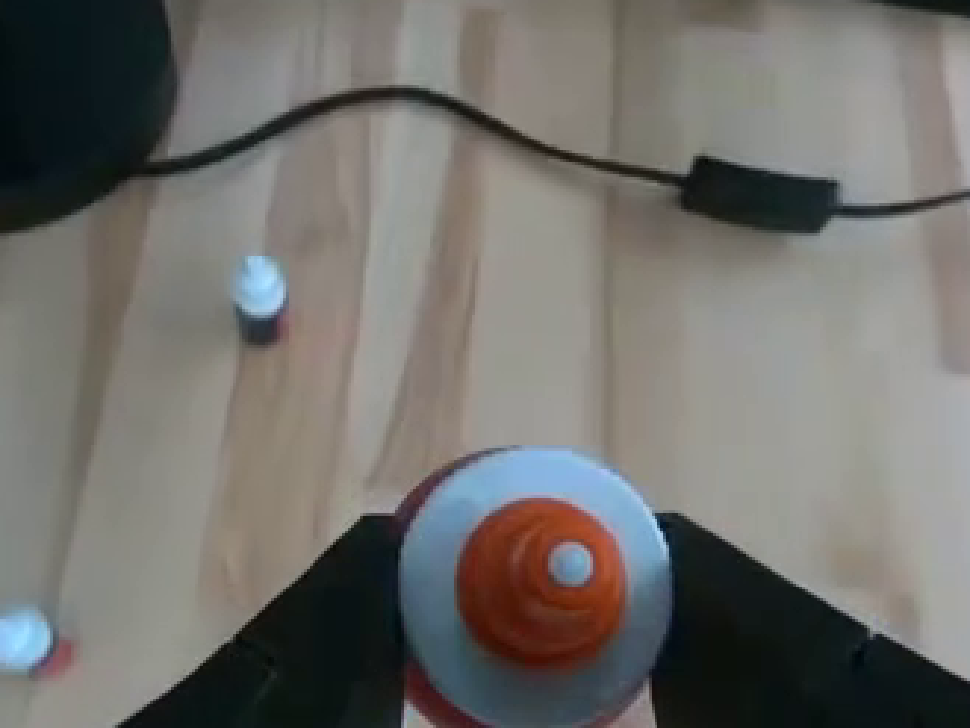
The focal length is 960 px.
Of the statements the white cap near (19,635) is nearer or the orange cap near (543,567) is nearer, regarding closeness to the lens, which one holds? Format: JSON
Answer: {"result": "the orange cap is nearer"}
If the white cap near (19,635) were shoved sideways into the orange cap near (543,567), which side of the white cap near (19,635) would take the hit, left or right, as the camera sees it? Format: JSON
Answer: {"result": "right"}
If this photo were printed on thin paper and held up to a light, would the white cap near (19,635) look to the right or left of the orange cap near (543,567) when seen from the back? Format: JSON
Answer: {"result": "right"}
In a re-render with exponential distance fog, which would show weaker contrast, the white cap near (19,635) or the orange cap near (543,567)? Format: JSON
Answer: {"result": "the white cap"}
